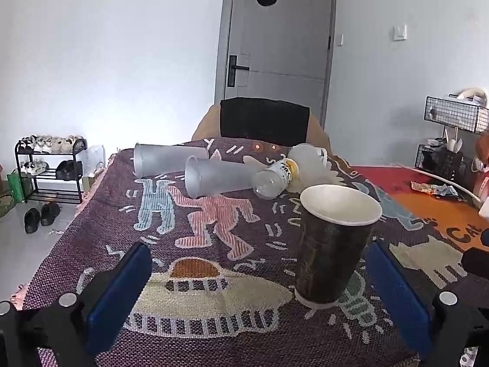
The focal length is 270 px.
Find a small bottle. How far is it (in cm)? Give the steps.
Position in the image: (275, 178)
Endpoints: (269, 166), (282, 191)
Apparent span = √((282 - 269)² + (191 - 166)²) = 28 px
Real span ≈ 5.8 cm
Depth = focal length · real span / apparent span = 270 · 5.8 / 28 = 55.9 cm
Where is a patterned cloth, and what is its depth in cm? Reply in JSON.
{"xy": [217, 340], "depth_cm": 23.2}
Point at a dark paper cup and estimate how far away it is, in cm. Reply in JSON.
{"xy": [345, 212], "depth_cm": 28.3}
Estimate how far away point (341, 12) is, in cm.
173.8
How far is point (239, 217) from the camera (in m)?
0.480
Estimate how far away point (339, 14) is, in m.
1.776
